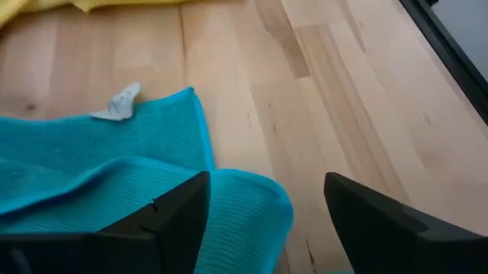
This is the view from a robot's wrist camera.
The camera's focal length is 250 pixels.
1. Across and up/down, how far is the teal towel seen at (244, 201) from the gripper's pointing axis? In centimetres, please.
1.1 cm left and 2.1 cm down
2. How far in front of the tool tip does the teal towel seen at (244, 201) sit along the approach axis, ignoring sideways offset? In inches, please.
approximately 0.6 in
